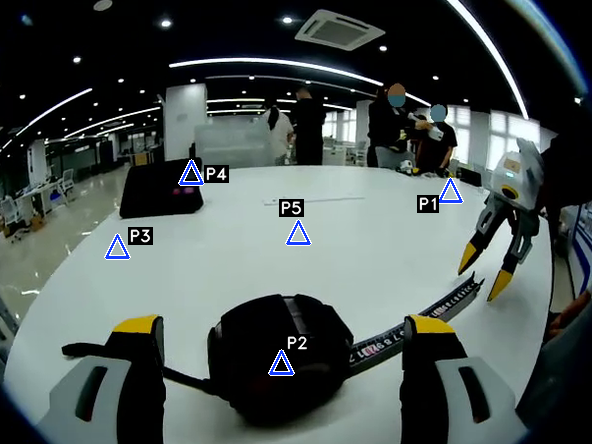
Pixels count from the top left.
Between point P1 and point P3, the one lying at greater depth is point P1.
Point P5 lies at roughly 37.5cm from the camera.
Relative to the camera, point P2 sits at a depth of 7.4cm.
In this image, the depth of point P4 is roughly 45.6cm.
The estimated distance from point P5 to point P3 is 35.5cm.
